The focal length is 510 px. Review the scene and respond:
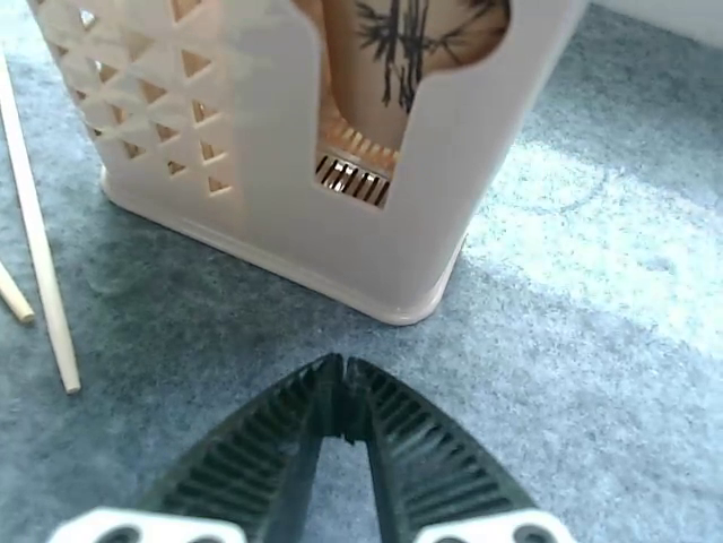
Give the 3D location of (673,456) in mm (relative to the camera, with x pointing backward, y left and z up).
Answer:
(-177, -104, -64)

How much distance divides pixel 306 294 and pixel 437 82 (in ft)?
0.34

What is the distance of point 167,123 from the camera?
0.15 metres

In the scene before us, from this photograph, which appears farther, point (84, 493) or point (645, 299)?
point (645, 299)

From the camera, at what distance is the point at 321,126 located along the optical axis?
13.1 centimetres

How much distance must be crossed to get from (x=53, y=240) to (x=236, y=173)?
80 millimetres

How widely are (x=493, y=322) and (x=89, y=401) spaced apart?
14.0cm

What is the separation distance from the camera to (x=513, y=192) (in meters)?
0.23

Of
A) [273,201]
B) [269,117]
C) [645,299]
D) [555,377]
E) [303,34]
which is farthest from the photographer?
[645,299]

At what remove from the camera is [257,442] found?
9.4 centimetres

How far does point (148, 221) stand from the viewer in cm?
19.5

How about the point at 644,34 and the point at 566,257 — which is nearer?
the point at 566,257

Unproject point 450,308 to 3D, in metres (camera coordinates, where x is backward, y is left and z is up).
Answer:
(-0.196, -0.029, -0.014)

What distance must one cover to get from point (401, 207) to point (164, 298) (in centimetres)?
9.4

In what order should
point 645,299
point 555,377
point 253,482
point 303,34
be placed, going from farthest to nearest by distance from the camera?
point 645,299 → point 555,377 → point 303,34 → point 253,482

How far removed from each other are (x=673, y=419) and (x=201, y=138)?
187mm

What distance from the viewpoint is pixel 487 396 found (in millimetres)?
178

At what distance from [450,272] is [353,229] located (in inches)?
2.34

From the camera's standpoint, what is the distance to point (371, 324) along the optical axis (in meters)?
0.19

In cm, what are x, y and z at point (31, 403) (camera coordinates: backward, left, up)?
(-15.4, 10.4, -3.9)

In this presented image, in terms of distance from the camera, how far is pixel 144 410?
0.517 ft

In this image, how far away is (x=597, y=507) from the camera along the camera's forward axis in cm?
16.4

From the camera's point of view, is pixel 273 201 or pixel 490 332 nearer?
pixel 273 201
